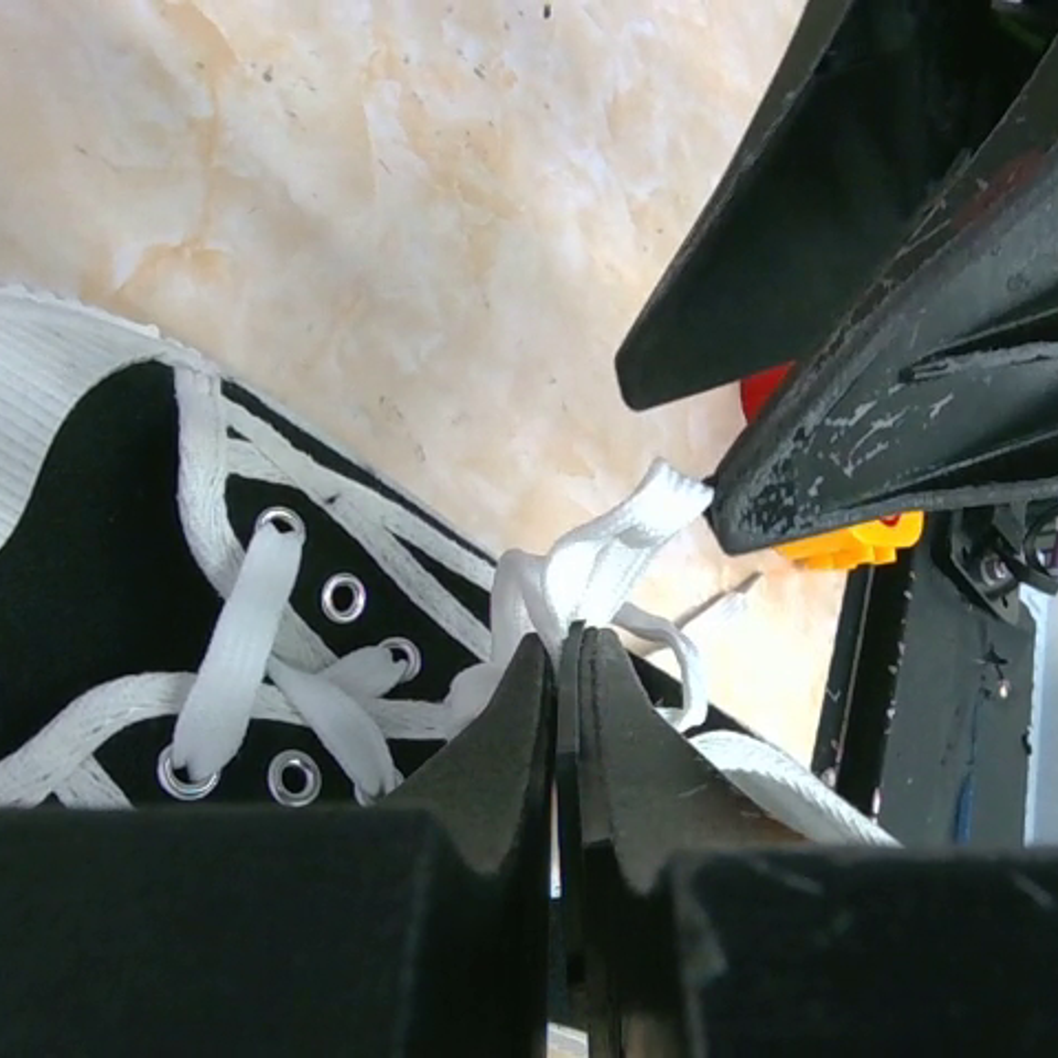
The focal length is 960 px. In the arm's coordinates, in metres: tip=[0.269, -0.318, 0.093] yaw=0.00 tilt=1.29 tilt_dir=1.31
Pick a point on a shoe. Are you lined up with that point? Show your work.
Shoe: at (23, 578)
Where the gripper would land if it went straight down: (454, 677)
Error right in the image ≈ -0.070 m
Error up in the image ≈ 0.006 m
Image right, in the arm's axes = (cos(yaw), sin(yaw)) = (cos(0.00), sin(0.00)) = (1.000, 0.000)
Image up, in the arm's axes = (-sin(yaw), cos(yaw)) = (0.000, 1.000)
Move = error right * image right + error up * image up = -0.070 * (1.000, 0.000) + 0.006 * (0.000, 1.000) = (-0.070, 0.006) m
Goal = tip + move = (0.269, -0.318) + (-0.070, 0.006) = (0.199, -0.312) m
Length of the move = sqrt((-0.070)^2 + 0.006^2) = 0.070 m
Lined up (within 0.02 m)? 0.070 >= 0.02, so no
